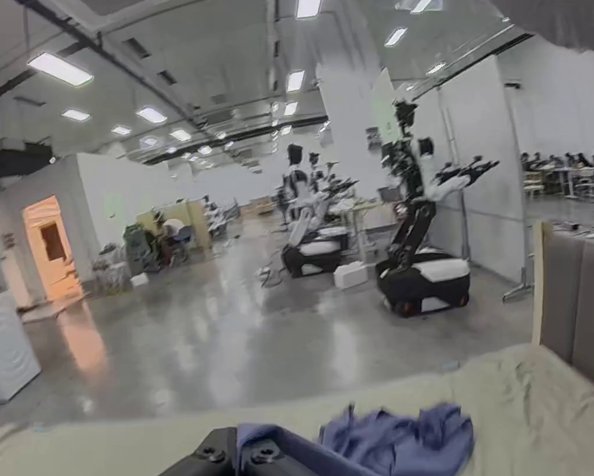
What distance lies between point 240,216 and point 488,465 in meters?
7.446

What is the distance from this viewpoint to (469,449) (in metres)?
0.537

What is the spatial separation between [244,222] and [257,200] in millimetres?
619

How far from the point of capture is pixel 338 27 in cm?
558.9

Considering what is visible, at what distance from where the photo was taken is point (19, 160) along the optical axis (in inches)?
201.31

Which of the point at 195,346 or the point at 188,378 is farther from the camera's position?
the point at 195,346

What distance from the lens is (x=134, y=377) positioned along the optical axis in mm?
2117

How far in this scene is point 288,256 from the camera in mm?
3992

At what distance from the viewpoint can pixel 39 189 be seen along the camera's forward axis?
5.906 metres

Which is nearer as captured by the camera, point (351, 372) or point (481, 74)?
point (351, 372)

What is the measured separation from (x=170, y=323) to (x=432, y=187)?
2792 millimetres

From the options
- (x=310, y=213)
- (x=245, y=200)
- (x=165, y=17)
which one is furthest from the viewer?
(x=245, y=200)

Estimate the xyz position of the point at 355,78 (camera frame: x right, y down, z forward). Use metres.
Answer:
(1.145, -2.939, 5.738)

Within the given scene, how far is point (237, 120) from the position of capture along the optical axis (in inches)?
324.31

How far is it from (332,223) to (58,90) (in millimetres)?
6901

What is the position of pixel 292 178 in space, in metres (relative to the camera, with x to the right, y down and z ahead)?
(-0.043, -0.692, 3.872)

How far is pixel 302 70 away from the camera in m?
6.922

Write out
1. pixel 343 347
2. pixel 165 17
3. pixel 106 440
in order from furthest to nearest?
pixel 165 17
pixel 343 347
pixel 106 440

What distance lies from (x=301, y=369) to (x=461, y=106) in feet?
8.446

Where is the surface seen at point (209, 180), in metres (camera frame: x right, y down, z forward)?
(-2.035, -1.393, 7.694)

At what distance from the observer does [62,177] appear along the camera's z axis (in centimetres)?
592.5

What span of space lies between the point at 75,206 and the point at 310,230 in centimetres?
520.1

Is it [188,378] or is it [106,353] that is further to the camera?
[106,353]
